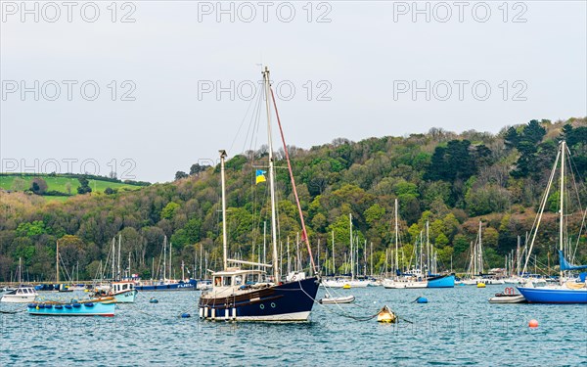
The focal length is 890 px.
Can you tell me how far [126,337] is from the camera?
61688mm

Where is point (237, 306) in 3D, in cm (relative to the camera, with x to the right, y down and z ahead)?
(-395, 867, 6241)

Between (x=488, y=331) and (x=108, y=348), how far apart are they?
2616 centimetres

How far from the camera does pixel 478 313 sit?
260ft

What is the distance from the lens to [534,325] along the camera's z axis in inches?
2483

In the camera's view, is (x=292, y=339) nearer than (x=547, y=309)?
Yes

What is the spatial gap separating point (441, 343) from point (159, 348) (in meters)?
17.4

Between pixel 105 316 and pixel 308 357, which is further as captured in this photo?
pixel 105 316

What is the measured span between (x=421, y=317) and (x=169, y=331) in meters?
22.1

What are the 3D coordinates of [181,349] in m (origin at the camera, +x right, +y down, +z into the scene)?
(-6.66, 9.89, 52.78)

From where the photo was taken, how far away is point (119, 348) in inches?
2144

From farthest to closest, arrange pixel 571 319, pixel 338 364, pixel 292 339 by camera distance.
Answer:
pixel 571 319
pixel 292 339
pixel 338 364

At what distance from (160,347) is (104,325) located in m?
18.3

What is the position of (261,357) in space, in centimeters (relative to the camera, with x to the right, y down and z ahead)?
(-173, 949, 4838)

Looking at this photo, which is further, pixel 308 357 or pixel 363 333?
pixel 363 333

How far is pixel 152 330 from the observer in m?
67.2

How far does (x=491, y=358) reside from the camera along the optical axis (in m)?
47.8

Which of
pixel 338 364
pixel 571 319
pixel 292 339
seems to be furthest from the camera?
pixel 571 319

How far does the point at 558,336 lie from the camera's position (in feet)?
190

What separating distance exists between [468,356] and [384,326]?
55.4 ft

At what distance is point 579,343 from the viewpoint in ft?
179

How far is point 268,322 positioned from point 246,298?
2.86 meters

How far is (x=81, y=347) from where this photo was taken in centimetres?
5500
